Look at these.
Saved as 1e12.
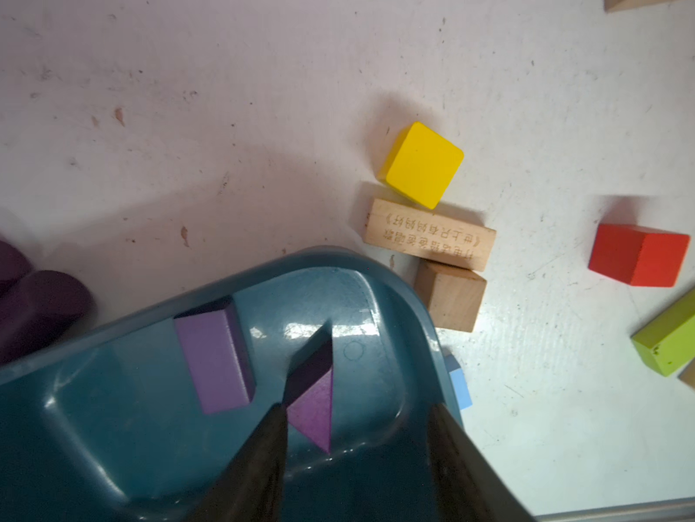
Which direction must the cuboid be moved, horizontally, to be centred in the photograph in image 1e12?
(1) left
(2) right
2
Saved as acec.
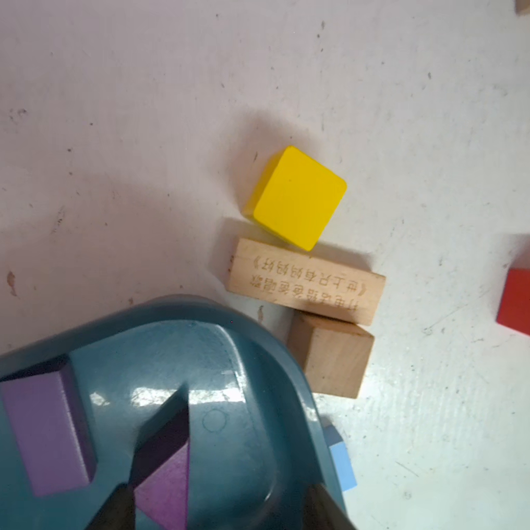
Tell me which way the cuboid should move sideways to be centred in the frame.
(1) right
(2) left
1
